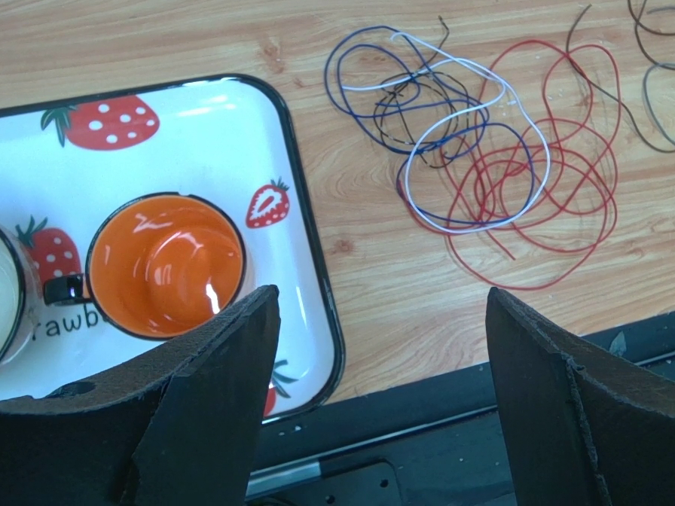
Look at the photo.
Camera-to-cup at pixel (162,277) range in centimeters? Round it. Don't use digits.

thirty-five centimetres

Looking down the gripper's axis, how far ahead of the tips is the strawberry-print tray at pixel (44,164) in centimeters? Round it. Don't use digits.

nineteen centimetres

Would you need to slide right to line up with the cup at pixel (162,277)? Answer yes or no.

no

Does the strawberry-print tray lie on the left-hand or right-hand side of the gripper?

left

